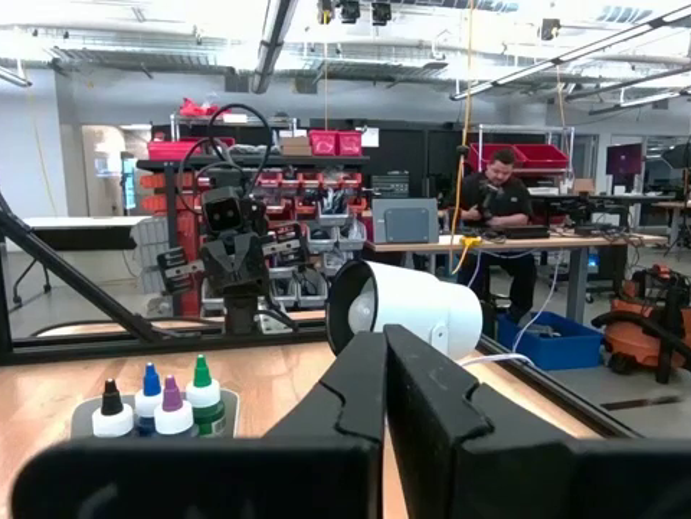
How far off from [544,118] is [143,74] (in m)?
4.518

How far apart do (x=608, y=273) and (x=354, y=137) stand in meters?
2.680

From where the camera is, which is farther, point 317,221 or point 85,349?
point 317,221

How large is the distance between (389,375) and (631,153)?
4.981 m

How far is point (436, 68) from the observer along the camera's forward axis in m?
4.927

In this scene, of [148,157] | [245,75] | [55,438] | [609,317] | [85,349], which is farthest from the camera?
[245,75]

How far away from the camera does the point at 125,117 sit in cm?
483.5

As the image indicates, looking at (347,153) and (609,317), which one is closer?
(347,153)

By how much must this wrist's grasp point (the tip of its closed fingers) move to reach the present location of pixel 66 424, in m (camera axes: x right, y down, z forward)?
(-0.323, 0.167, 0.407)

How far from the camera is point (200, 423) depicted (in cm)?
36.7

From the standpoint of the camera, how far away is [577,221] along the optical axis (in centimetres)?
353.0

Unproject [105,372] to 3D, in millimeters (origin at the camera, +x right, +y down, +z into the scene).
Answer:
(-341, 161, 654)

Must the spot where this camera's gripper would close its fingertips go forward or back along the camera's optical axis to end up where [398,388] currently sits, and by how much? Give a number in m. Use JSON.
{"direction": "back", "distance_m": 0.022}

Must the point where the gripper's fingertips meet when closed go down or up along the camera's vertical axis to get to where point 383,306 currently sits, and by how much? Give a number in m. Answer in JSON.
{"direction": "down", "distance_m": 0.027}

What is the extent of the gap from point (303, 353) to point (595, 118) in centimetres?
589.0

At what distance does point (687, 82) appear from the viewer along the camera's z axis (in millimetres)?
5310

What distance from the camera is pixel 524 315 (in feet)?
10.315

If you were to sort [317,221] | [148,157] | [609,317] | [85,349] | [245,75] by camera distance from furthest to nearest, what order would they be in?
[245,75]
[609,317]
[148,157]
[317,221]
[85,349]

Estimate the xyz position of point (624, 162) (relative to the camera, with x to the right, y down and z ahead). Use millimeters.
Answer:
(2550, -891, 4289)

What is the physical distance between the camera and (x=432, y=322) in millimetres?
485

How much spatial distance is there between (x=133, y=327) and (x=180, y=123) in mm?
2826

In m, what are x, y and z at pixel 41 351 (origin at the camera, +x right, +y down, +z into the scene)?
(-0.461, 0.138, 0.693)

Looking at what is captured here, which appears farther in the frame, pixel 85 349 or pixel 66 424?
pixel 85 349

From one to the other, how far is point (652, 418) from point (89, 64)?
5518 mm

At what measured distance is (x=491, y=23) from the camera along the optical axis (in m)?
4.570

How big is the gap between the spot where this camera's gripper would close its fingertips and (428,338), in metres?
0.386

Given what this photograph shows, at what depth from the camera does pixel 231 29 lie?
172.25 inches
